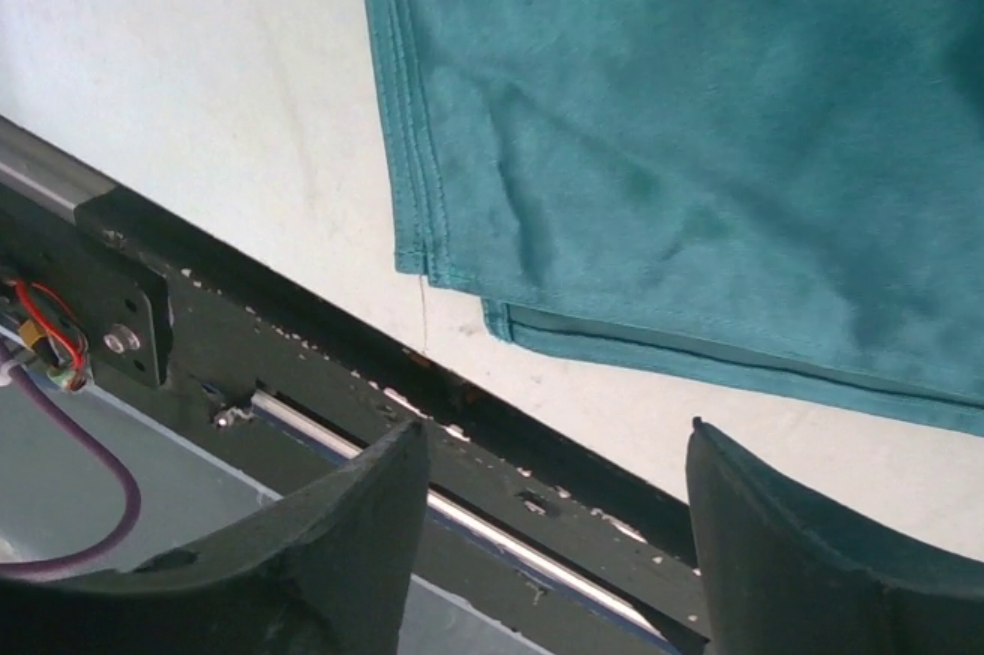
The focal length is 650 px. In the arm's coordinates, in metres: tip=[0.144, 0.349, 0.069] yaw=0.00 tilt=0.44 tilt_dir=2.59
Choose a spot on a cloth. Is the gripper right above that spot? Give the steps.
Cloth: at (825, 201)
Going straight down, the gripper lands at: (626, 311)
Gap right in the picture ≈ 0.045 m
Gap up in the picture ≈ 0.042 m
Picture right, in the arm's axes = (cos(yaw), sin(yaw)) = (cos(0.00), sin(0.00)) = (1.000, 0.000)
Picture up, in the arm's axes = (-sin(yaw), cos(yaw)) = (0.000, 1.000)
Move = gap right × picture right + gap up × picture up = 0.045 × (1.000, 0.000) + 0.042 × (0.000, 1.000) = (0.045, 0.042) m
New position = tip + move = (0.144, 0.349) + (0.045, 0.042) = (0.189, 0.391) m
Distance to move = √(0.045² + 0.042²) = 0.062 m
Lined up (within 0.02 m)? 0.062 ≥ 0.02, so no
